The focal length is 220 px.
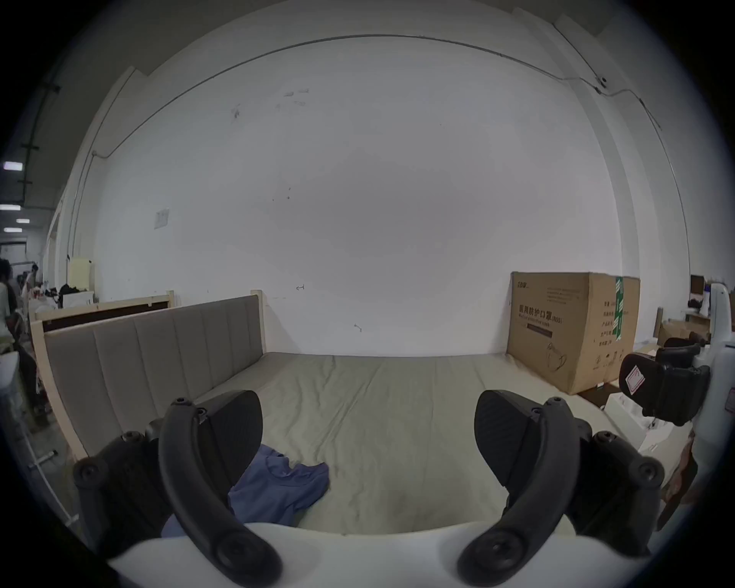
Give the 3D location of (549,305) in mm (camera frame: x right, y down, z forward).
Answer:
(849, 48, 785)

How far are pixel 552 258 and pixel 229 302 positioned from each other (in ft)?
6.26

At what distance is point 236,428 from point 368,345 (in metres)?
1.18

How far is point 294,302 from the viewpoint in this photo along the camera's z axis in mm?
1229

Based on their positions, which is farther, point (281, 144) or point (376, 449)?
point (281, 144)

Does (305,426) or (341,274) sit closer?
(305,426)

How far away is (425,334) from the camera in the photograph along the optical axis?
3.934 feet

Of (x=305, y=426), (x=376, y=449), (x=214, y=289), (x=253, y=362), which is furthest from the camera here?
(x=214, y=289)

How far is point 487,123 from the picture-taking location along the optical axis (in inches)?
41.16

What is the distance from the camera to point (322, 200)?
1.17 m

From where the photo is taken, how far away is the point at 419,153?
3.652 ft

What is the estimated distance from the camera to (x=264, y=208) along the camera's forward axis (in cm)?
119.4

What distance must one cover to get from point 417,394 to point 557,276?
31.78 inches

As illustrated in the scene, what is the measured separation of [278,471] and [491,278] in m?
1.32

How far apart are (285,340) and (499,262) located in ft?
4.52

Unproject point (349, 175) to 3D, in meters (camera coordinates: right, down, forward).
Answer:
(-0.108, -0.700, 1.151)

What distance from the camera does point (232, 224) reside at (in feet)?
3.98

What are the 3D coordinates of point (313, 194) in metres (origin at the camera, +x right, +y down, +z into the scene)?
(-0.321, -0.594, 1.172)

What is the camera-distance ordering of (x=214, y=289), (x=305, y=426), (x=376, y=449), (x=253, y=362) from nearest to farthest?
(x=376, y=449)
(x=305, y=426)
(x=253, y=362)
(x=214, y=289)

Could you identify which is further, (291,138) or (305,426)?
(291,138)

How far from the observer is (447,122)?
3.529 ft

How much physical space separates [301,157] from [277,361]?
1236 millimetres

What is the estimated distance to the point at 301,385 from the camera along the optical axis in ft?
2.74
